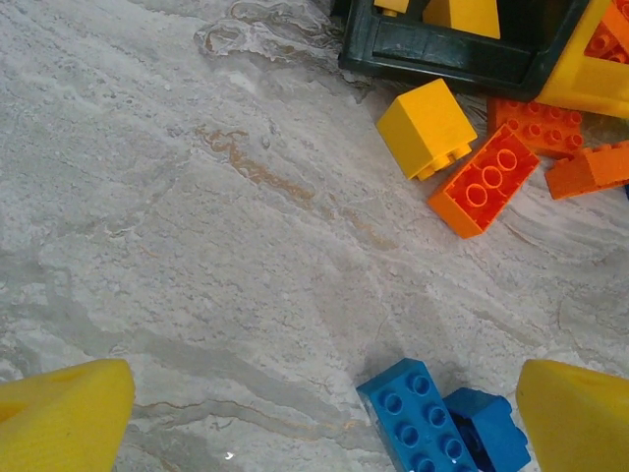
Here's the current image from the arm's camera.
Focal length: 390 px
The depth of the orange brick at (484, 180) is 213 mm.
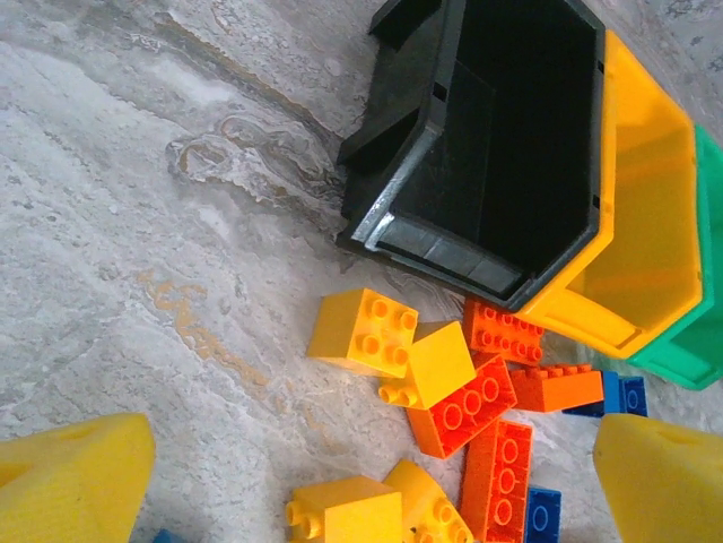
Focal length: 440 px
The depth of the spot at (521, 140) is 284 mm.
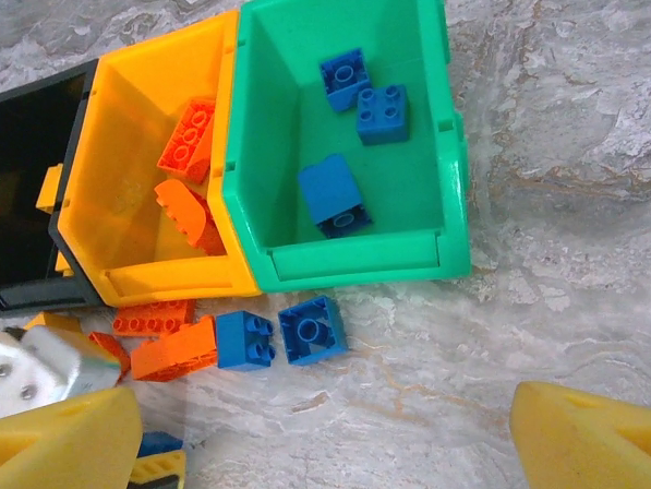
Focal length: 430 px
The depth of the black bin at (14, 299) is 325 mm.
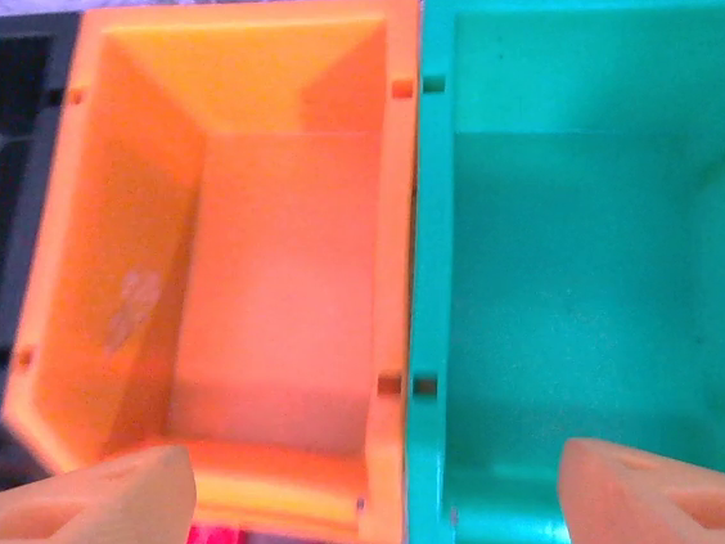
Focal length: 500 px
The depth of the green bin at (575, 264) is 206 mm.
